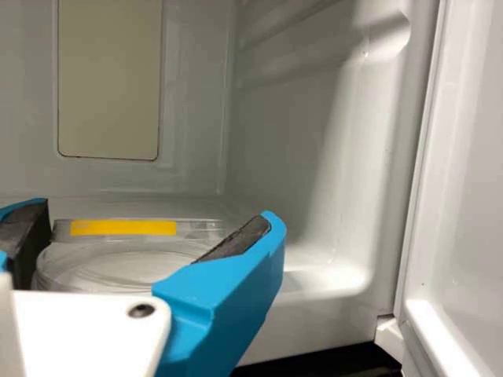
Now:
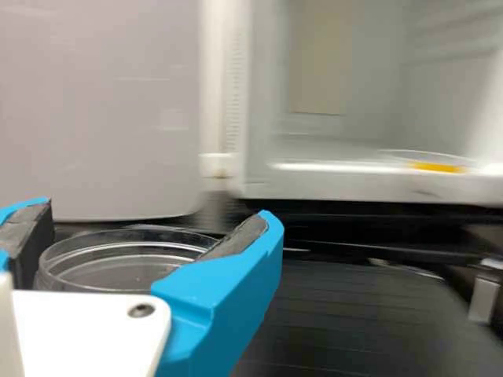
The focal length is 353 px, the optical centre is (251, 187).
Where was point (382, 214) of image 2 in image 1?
out of view
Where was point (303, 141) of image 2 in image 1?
[88, 201]
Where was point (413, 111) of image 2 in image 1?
[250, 152]
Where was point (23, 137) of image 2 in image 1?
out of view
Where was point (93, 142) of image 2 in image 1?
out of view
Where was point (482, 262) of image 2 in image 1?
out of view
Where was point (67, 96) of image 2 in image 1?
out of view
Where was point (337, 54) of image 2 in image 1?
[138, 65]
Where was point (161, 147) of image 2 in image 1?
out of view
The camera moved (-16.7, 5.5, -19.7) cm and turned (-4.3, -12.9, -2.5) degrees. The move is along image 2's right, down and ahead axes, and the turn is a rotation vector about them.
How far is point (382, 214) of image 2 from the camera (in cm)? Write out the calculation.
Same point in image 1: out of view, so can't triangulate
Depth ~ 36.2 cm
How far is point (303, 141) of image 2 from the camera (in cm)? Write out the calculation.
Same point in image 1: (88, 201)
Lens distortion: small
Without the rotation = (88, 201) rotated by (4.3, 12.9, 2.5) degrees = (177, 169)
Shift in x = 177 - 303 = -126 px
Pixels from centre = 177 - 251 = -74 px
Depth = (focal length * move right - pixels from centre * move ahead) / shift = (353 * (-16.7) - (-74) * (-19.7)) / (-126) = (-5895.1 - 1457.8) / (-126) = -7352.9 / (-126) = 58.4 cm
